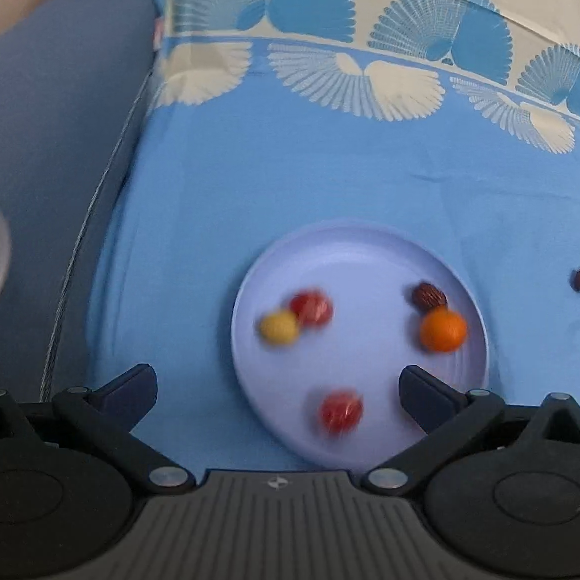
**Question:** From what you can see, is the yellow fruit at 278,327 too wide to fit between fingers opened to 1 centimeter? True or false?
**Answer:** true

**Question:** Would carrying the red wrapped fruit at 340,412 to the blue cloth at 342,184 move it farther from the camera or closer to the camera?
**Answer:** farther

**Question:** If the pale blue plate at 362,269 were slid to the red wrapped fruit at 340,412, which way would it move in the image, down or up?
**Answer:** down

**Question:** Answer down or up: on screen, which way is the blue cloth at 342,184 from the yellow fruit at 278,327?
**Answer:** up

